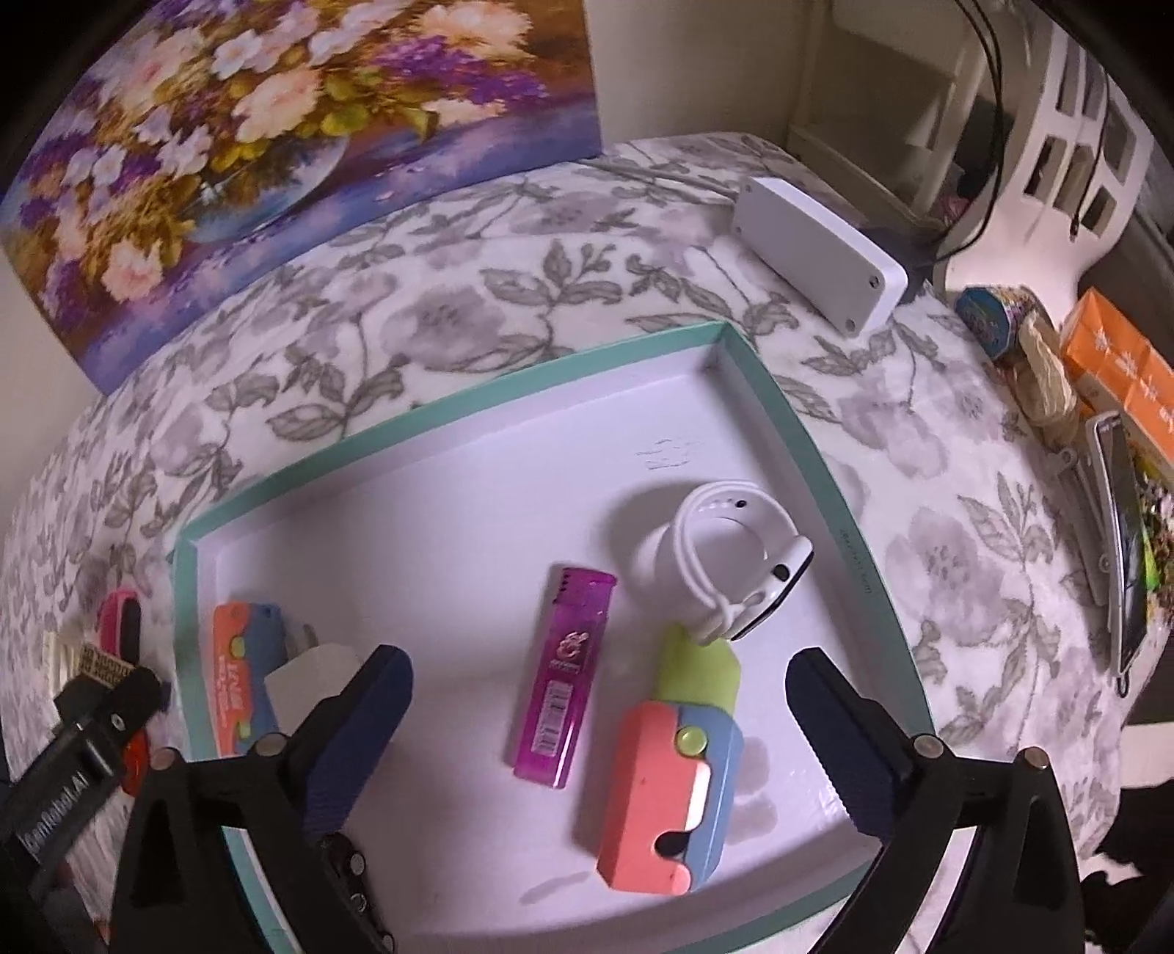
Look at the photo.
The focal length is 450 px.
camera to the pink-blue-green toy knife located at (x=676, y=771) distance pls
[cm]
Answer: 12.6
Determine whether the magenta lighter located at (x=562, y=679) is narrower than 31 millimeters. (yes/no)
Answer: Yes.
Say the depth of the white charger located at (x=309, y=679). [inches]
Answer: 5.3
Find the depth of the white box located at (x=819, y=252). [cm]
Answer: 19.6
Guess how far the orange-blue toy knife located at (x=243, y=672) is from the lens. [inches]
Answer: 5.5
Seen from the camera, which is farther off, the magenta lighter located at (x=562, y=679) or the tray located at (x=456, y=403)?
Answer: tray
